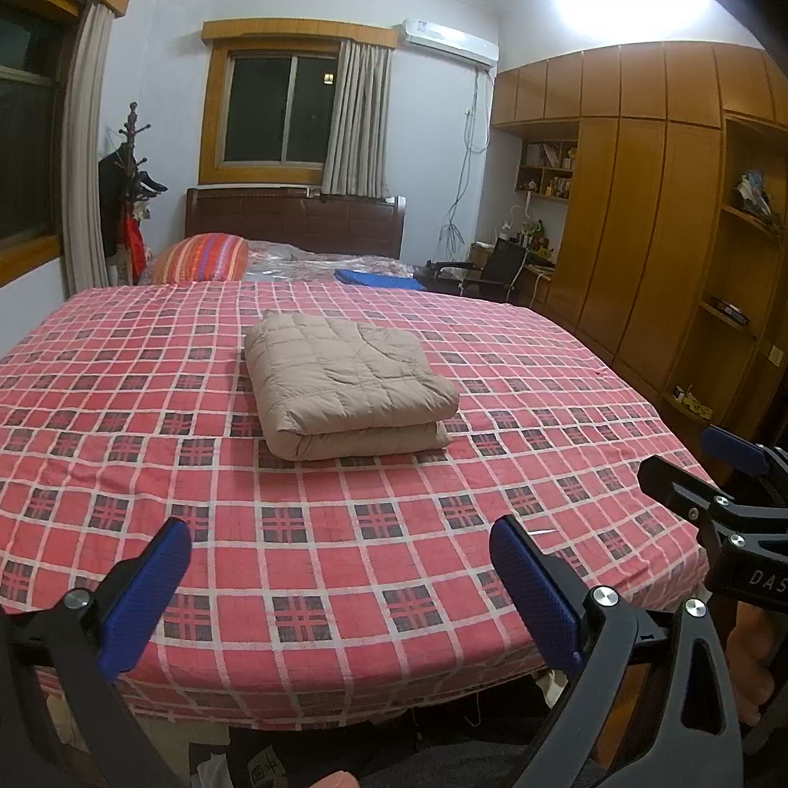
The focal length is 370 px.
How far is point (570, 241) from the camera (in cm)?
192.6
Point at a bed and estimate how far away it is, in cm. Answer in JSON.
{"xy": [37, 485], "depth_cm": 31.2}
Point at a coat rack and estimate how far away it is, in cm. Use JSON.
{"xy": [134, 162], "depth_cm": 198.0}
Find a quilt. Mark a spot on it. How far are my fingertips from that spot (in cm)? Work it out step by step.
Where the fingertips would meet: pixel (339, 509), depth ~ 13.1 cm
Quilt: pixel (350, 387), depth ~ 40.8 cm
Ahead = object depth - fingertip depth = 40.8 - 13.1 = 27.7 cm
Right of the fingertips ~ 1.1 cm
Down from the fingertips ~ -6.3 cm
Straight-line distance = sqrt(ahead**2 + right**2 + down**2) = sqrt(27.7**2 + 1.1**2 + (-6.3)**2) = 28.4 cm
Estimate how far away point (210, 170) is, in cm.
270.2
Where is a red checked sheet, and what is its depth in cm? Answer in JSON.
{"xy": [400, 545], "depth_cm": 33.7}
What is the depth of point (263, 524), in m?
0.34
